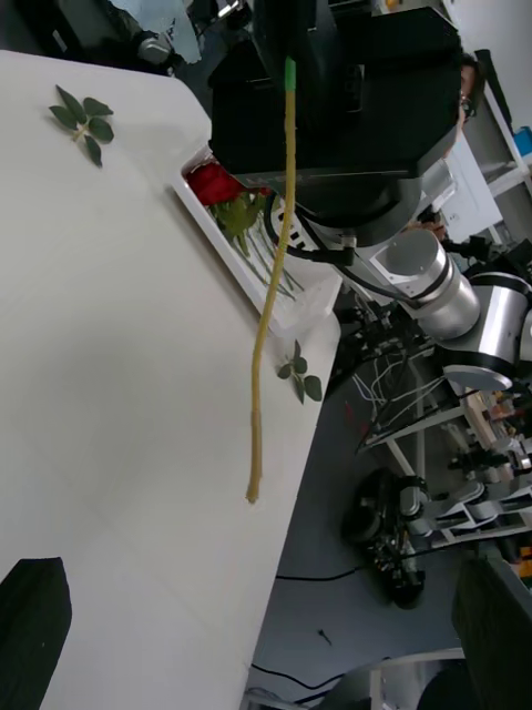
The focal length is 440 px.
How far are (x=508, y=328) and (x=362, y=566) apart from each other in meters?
2.112

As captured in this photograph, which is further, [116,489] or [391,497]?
[391,497]

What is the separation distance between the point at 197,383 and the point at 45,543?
11.08 inches

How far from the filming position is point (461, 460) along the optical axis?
2.129 metres

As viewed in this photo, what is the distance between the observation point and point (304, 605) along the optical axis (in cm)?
177.5

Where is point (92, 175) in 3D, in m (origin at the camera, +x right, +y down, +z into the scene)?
(-0.234, -0.246, 0.592)

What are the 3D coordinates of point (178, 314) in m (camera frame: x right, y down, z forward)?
(-0.121, -0.058, 0.621)

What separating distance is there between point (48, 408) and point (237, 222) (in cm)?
55.5

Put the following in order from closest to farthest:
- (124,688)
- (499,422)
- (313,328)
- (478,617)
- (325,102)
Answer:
1. (478,617)
2. (325,102)
3. (124,688)
4. (313,328)
5. (499,422)

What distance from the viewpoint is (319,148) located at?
0.200m

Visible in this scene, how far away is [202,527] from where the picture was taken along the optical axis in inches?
19.33

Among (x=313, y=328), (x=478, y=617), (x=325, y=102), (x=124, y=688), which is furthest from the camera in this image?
(x=313, y=328)

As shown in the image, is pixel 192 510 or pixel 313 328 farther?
pixel 313 328

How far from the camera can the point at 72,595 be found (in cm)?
34.8

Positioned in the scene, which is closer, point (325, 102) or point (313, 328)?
point (325, 102)

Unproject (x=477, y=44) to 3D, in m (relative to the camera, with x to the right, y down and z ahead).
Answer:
(2.176, -3.168, 4.381)

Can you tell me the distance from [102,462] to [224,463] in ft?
0.599

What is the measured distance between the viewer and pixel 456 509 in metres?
2.204

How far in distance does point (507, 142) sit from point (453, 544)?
167.70 inches

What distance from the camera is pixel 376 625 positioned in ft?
6.992

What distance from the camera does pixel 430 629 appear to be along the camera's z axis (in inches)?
102.02

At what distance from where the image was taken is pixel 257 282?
853 millimetres

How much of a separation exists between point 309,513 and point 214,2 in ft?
7.406
